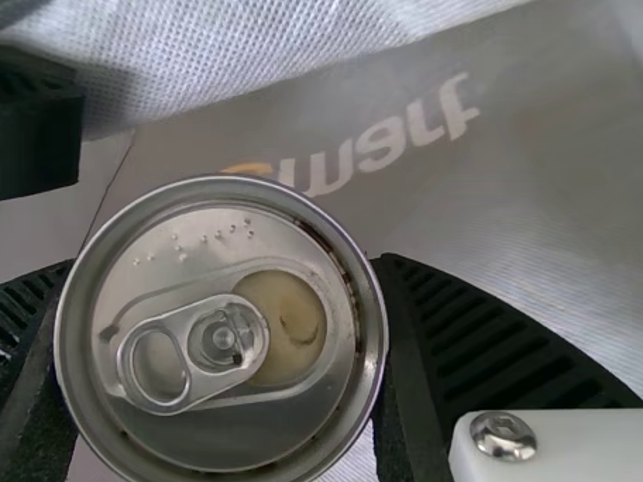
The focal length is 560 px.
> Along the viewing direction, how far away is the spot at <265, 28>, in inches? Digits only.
4.1
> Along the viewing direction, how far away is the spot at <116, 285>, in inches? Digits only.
3.7
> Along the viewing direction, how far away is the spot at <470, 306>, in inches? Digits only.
3.9
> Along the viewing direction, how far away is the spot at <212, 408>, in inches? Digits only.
3.6
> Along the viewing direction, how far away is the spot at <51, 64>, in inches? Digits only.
4.0
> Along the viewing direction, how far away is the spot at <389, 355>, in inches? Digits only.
3.5
